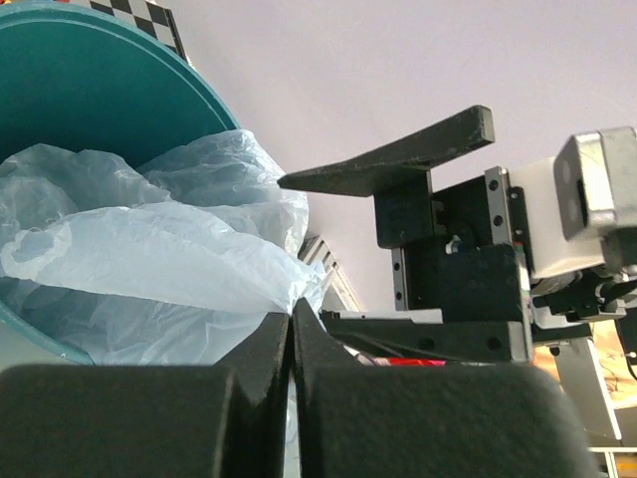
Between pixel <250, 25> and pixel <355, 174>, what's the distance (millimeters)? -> 635 mm.
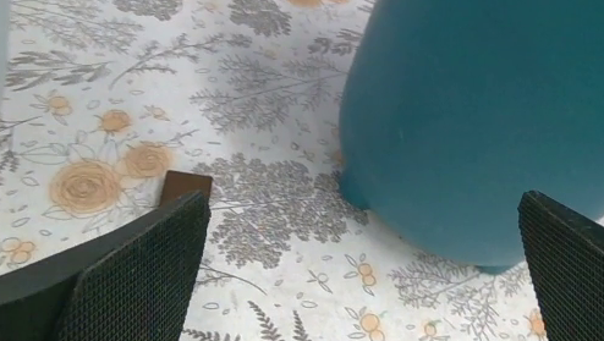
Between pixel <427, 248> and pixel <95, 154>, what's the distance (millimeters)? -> 227 mm.
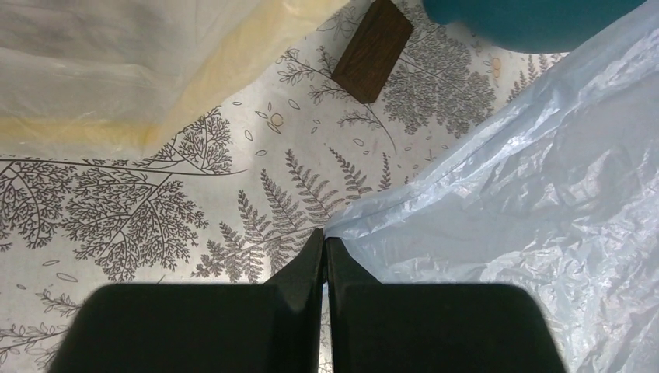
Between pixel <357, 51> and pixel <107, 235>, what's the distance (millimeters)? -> 168 mm.
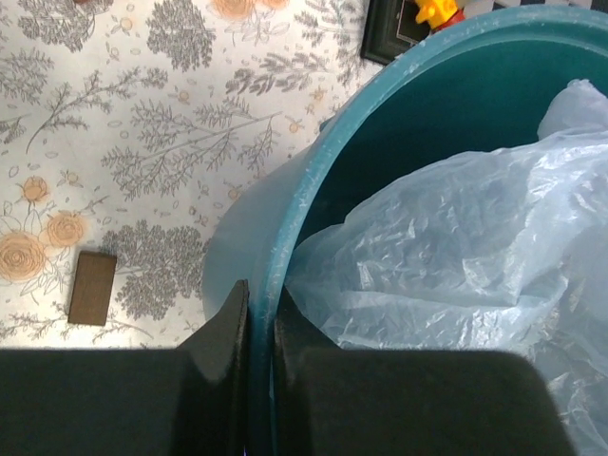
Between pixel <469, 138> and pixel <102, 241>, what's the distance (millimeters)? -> 288 mm.
